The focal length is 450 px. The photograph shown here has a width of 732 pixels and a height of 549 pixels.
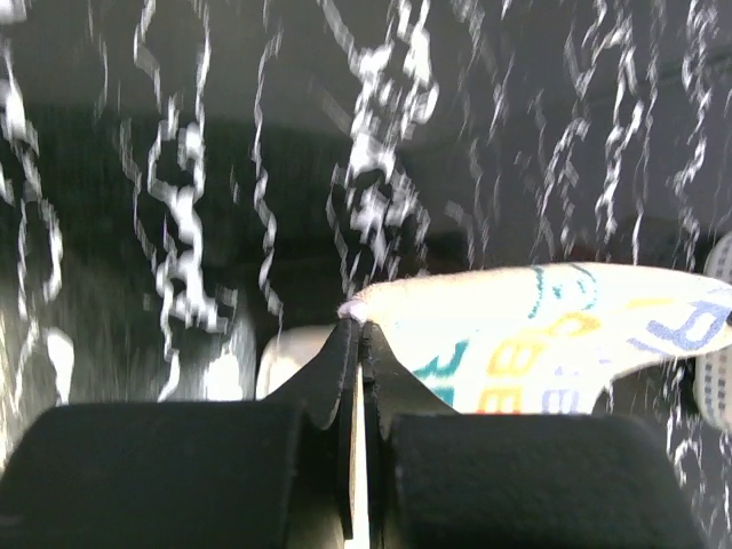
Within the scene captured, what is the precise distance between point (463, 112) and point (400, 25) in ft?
0.21

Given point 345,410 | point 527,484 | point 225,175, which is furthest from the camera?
point 225,175

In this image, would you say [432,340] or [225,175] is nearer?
[432,340]

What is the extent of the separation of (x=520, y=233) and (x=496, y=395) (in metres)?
0.11

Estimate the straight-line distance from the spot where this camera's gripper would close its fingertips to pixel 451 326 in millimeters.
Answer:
45

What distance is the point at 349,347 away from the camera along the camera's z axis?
116mm

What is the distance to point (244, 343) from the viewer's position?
0.718 feet

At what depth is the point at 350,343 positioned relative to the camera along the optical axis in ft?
0.39

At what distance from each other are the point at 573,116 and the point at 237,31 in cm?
24.4

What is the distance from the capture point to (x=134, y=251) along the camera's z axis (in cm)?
19.3

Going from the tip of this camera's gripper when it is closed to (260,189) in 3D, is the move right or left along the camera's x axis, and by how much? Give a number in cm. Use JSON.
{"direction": "left", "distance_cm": 5.1}

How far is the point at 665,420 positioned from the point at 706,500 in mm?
136

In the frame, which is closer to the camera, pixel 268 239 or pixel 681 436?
pixel 268 239

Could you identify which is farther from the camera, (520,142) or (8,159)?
(520,142)

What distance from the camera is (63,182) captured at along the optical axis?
179 mm

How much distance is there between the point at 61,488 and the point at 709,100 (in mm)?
553

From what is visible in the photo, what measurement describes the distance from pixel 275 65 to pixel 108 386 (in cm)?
16.7

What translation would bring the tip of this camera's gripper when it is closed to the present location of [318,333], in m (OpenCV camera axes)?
(-0.024, 0.010, 0.089)

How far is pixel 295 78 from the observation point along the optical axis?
22.3 centimetres

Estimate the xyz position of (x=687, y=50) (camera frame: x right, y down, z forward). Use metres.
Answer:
(0.287, -0.204, 0.396)

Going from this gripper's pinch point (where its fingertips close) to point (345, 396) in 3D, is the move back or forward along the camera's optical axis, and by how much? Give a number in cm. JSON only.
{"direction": "back", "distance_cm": 6.3}

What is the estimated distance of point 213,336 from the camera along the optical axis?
0.21 m

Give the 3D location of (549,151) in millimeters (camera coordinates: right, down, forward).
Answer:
(130, -91, 316)

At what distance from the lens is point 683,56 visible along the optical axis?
1.290ft

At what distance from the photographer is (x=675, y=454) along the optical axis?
1.412 ft

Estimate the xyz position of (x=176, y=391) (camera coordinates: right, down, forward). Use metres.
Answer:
(-0.088, 0.052, 0.205)

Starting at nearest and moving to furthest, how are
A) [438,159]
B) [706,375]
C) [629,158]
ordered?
[438,159]
[629,158]
[706,375]
